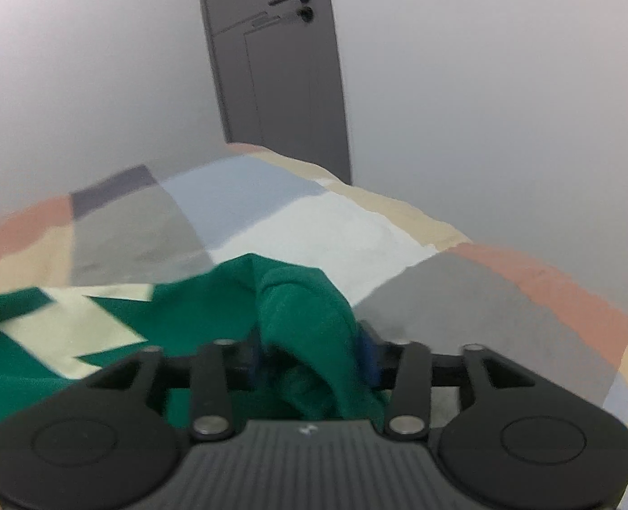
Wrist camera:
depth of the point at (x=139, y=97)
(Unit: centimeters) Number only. 135.0
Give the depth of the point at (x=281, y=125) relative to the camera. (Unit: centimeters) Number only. 132.4
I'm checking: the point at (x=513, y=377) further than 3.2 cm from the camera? Yep.
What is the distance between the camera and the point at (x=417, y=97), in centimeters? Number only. 77.5
